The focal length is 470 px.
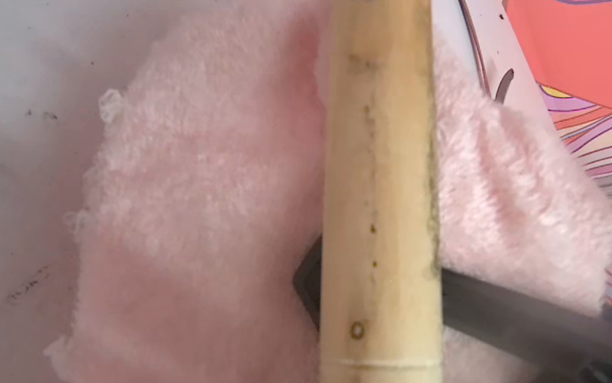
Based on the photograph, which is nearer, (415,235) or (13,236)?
(415,235)

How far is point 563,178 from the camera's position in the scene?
0.101m

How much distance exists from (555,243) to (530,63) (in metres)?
0.629

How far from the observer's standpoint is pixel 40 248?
0.448 ft

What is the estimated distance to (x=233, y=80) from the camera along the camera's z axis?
12.1 centimetres

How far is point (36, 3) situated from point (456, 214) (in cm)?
13.0

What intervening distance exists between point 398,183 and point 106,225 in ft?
0.215

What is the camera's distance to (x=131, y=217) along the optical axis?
11.0 cm

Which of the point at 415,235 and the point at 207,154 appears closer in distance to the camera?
the point at 415,235

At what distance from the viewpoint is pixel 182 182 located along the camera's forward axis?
0.369 feet

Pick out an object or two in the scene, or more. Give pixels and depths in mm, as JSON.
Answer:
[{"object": "single pink rag", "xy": [193, 321], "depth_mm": 106}]

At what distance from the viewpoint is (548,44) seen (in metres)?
0.614

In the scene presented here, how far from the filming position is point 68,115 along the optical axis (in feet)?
0.493

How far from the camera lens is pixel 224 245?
0.108 m

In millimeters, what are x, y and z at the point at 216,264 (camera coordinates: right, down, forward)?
(-19, 16, 107)

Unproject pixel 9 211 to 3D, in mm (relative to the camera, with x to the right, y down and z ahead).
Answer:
(-75, 6, 134)
